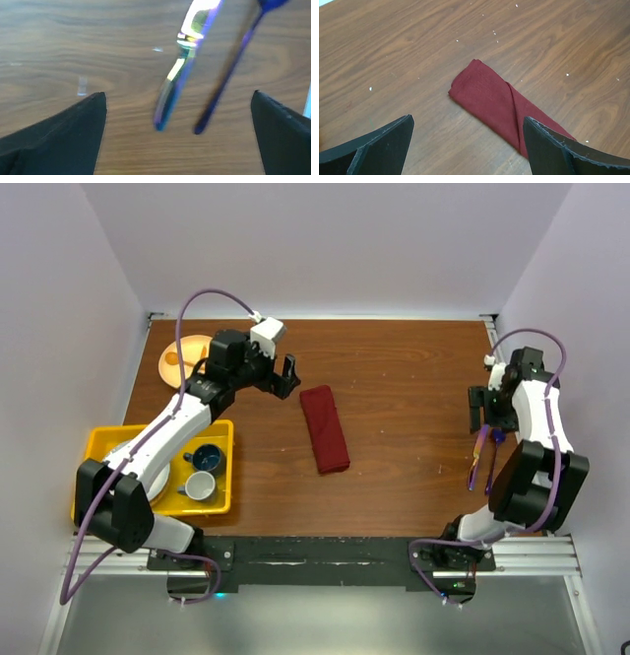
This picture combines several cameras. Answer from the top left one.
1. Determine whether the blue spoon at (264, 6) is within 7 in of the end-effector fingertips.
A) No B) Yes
B
